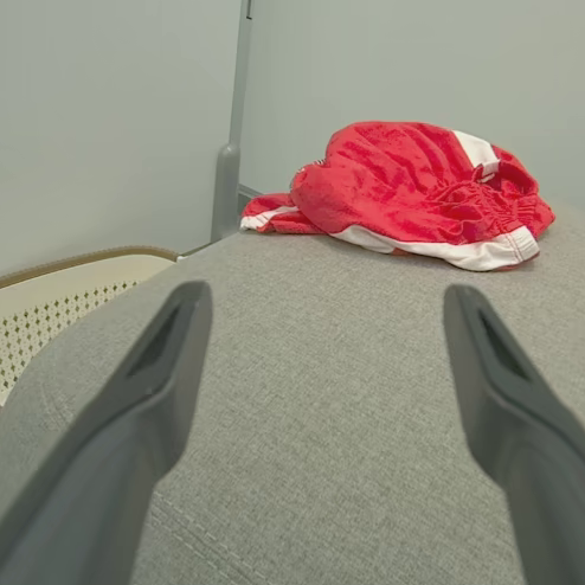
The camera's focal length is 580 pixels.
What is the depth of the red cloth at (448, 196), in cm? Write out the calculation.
Real size ≈ 20.8 cm
Opposite edges: (301, 170), (554, 216)
Size in pixels = √((554 − 301)² + (216 − 170)²) = 257 px
Distance from the camera = focal length × real size / size in pixels = 580 × 20.8 / 257 = 46.9 cm
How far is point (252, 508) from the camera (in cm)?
24.1
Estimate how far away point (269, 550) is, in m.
0.232
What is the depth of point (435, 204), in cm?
44.7
